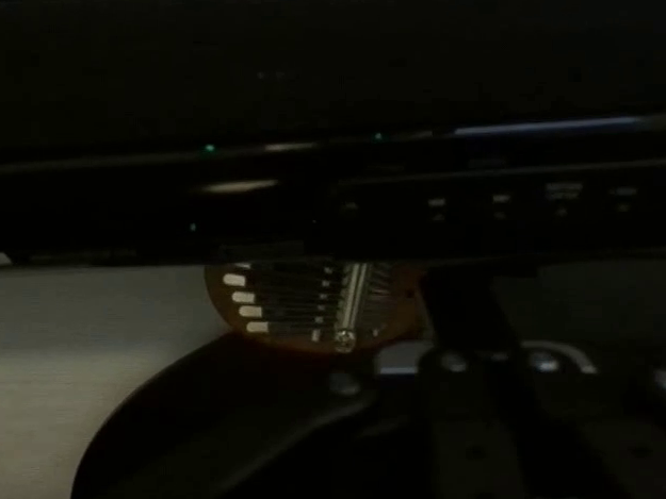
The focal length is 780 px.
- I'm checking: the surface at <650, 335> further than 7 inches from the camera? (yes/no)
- yes
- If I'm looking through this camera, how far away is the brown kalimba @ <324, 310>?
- I'd say 9.1 inches.
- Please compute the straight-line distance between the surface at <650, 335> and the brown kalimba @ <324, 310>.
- approx 4.7 inches
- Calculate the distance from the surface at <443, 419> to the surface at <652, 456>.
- It's about 1.0 inches.
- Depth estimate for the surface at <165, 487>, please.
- Close to 3.9 inches.
